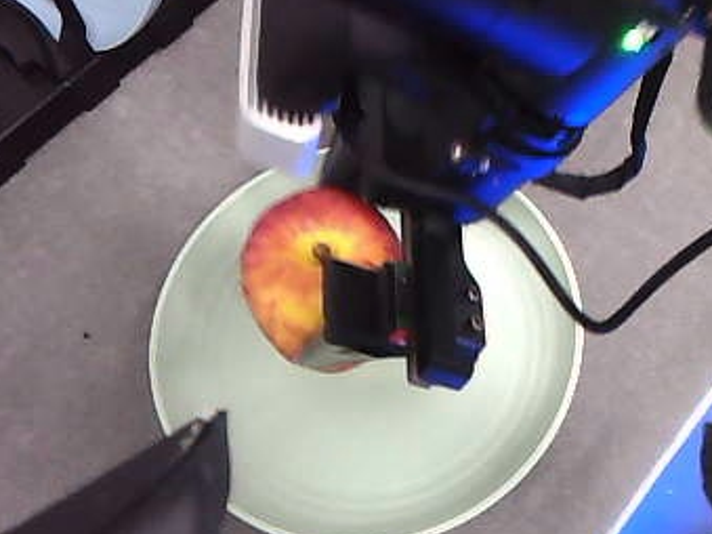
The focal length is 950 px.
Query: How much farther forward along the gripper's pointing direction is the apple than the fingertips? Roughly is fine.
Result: Roughly 7 inches ahead of the tips.
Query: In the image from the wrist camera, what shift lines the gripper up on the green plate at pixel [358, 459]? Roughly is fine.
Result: The move is 2 inches left and 7 inches down.
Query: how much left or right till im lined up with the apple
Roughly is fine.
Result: Close to 2 inches left.
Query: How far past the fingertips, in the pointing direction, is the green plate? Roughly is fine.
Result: 10 inches more.
